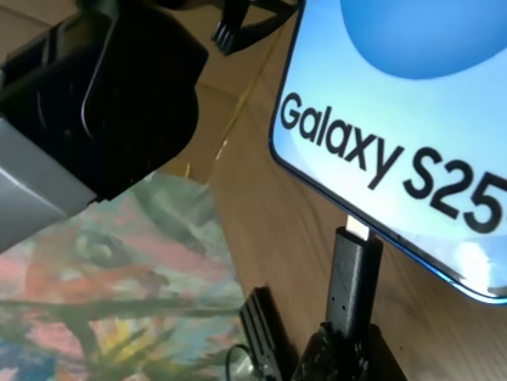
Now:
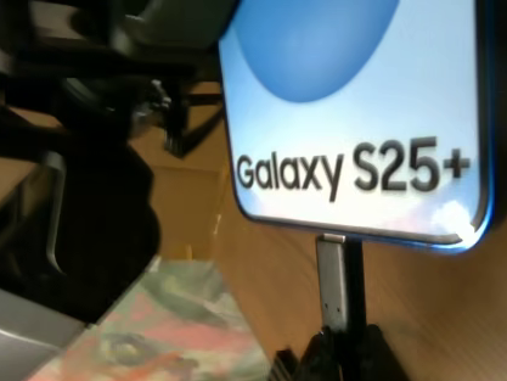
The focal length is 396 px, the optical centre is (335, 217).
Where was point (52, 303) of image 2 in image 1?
[75, 168]
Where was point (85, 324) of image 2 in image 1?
[98, 198]
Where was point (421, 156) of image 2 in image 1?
moved
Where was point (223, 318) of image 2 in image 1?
[203, 244]
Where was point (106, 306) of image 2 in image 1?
[125, 186]
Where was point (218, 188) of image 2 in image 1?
[233, 112]
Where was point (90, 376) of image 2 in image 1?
[60, 267]
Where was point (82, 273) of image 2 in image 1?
[113, 144]
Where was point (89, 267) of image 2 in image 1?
[122, 140]
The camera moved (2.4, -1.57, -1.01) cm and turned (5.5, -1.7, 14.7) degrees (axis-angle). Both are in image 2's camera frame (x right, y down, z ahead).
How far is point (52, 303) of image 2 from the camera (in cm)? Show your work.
Same point in image 1: (75, 168)
Lens distortion: small
Without the rotation = (75, 168) rotated by (-5.5, 1.7, -14.7) degrees = (92, 271)
Disparity in x = 92 − 52 = 40 px
Pixels from centre = 92 − 335 = -243 px
Depth = (focal length × move right − pixels from centre × move ahead) ÷ disparity = (396 × 2.4 − (-243) × (-1.01)) ÷ 40 = (950.4 − 245.43) ÷ 40 = 704.97 ÷ 40 = 17.6 cm
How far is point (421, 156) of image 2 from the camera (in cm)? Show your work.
Same point in image 1: it moved, so can't triangulate
Estimated depth ≈ 6.6 cm
